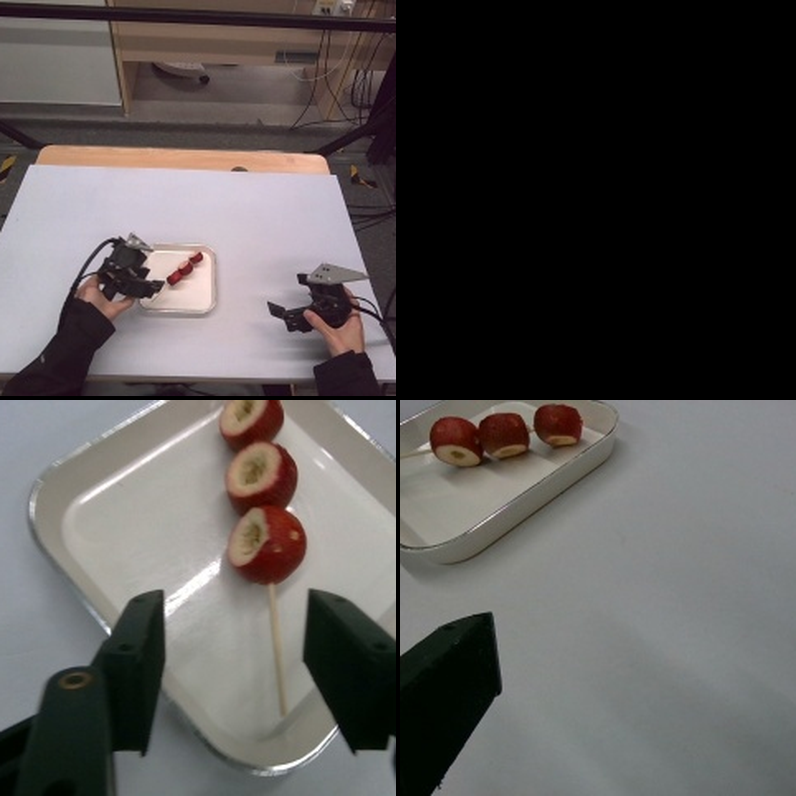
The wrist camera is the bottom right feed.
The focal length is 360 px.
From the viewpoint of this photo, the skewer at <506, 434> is twenty-two centimetres away.
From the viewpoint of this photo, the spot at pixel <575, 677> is fourteen centimetres away.
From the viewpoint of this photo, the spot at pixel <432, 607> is eighteen centimetres away.
